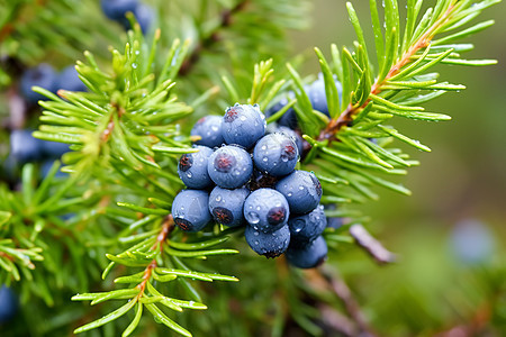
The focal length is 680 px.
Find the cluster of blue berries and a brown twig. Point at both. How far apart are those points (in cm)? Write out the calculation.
Cluster of blue berries: pixel (252, 187), depth ≈ 11.3 cm
Brown twig: pixel (380, 82), depth ≈ 11.4 cm
Gap across the image ≈ 2.8 cm
Depth gap = 11.4 − 11.3 = 0.1 cm
Distance = √(gap across the image² + depth gap²) = √(2.8² + 0.1²) = 2.8 cm
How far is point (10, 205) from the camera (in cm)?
13.0
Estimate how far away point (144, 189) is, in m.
0.122
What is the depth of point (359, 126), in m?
0.117
